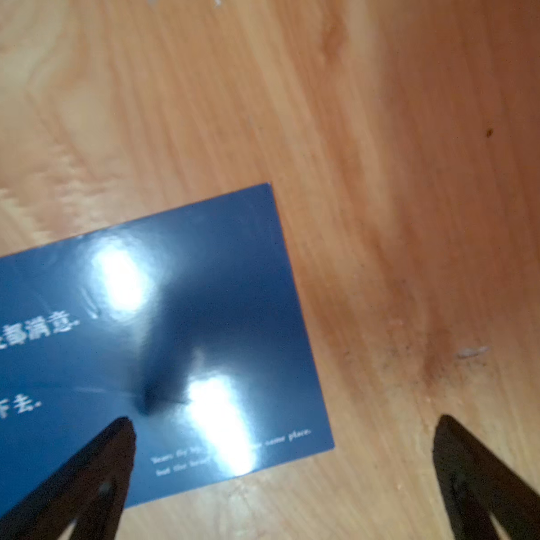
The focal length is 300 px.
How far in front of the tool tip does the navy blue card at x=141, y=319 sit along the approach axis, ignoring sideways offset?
Close to 1.6cm.
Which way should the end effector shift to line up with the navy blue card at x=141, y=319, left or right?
Should be left.
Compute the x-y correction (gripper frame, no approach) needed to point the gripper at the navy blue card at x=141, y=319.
Move 4.5cm left and 2.9cm up.
